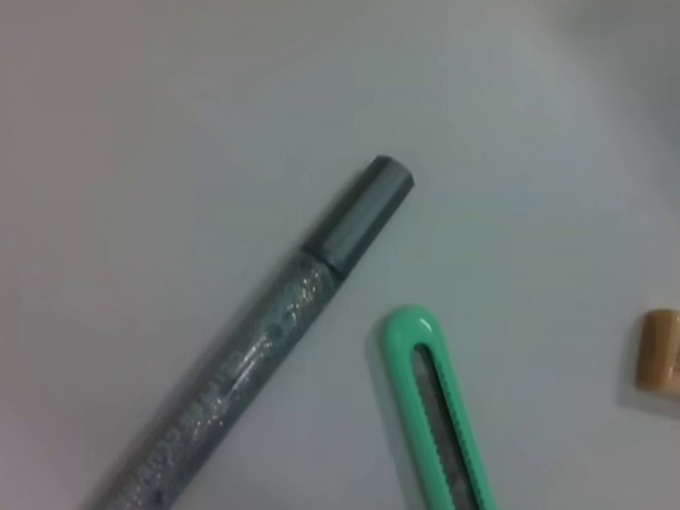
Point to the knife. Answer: (446, 430)
